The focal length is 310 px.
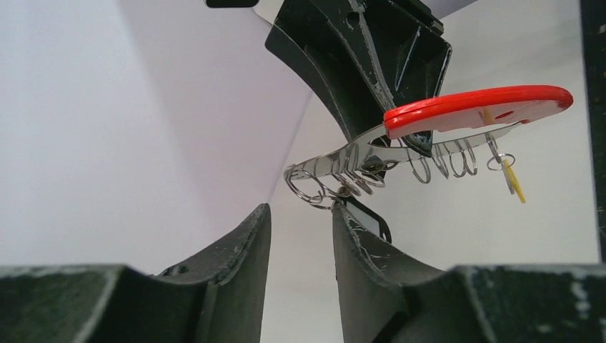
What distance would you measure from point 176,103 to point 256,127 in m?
0.23

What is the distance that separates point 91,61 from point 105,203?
0.31 m

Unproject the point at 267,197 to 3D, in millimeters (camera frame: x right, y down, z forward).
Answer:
(-110, 74, 910)

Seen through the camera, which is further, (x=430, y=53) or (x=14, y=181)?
(x=14, y=181)

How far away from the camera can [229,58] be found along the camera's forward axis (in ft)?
2.90

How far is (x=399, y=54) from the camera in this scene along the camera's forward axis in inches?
7.40

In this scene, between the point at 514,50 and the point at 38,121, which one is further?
the point at 38,121

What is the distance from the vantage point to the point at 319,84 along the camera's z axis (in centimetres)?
20.3

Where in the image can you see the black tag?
(364, 216)

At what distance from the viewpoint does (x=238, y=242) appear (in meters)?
0.10

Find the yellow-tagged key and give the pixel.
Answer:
[514,184]

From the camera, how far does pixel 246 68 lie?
0.92 m

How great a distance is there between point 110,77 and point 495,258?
2.654ft

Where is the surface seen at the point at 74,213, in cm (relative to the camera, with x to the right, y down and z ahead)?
(-46.1, 8.2, 60.9)

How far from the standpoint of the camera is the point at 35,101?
59.4cm

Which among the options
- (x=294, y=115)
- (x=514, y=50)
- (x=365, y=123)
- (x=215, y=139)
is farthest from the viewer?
(x=294, y=115)

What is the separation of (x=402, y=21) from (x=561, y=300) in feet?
0.61

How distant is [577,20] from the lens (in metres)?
0.49

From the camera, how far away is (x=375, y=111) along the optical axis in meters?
0.18
